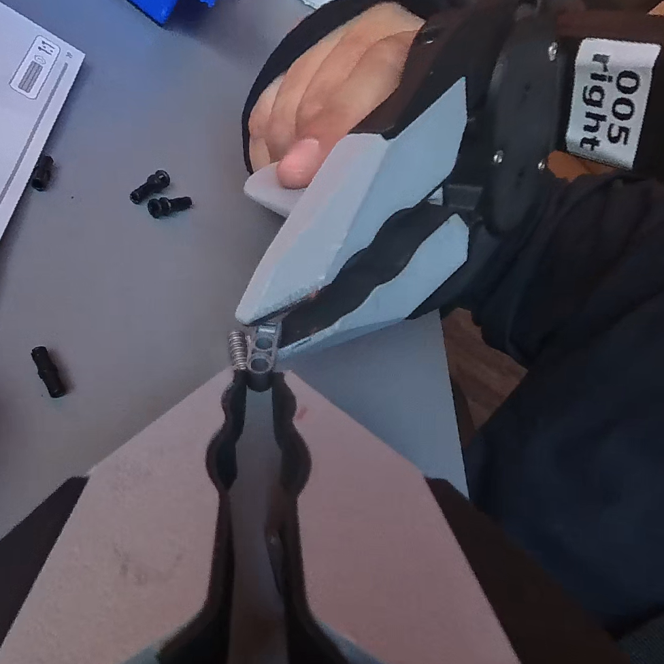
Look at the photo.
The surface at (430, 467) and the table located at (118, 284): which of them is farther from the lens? The surface at (430, 467)
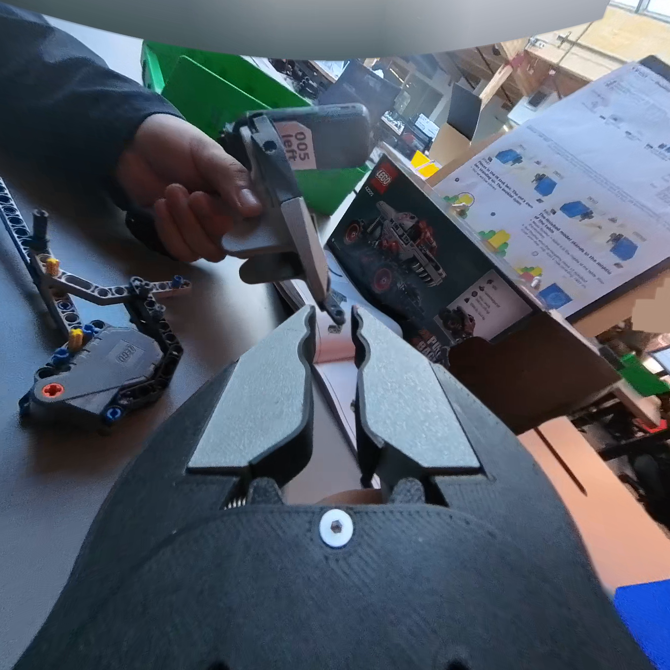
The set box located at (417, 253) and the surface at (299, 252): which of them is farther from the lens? The set box located at (417, 253)
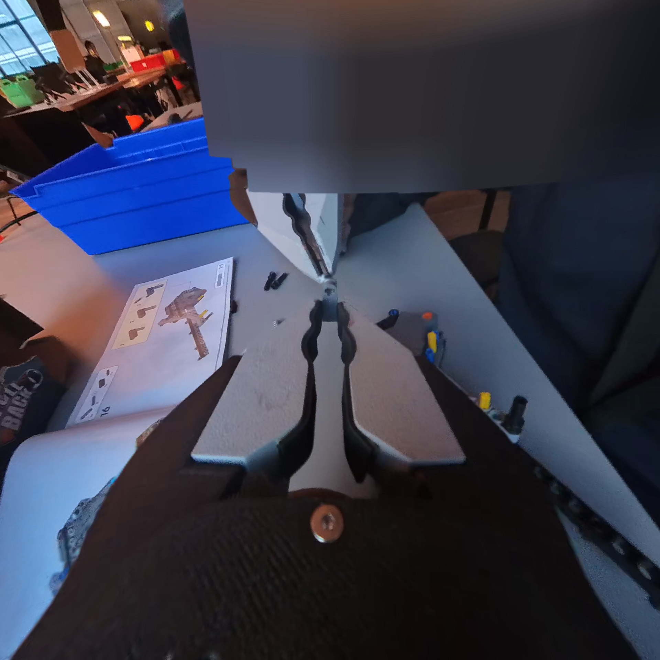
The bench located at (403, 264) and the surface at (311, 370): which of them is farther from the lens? The bench located at (403, 264)
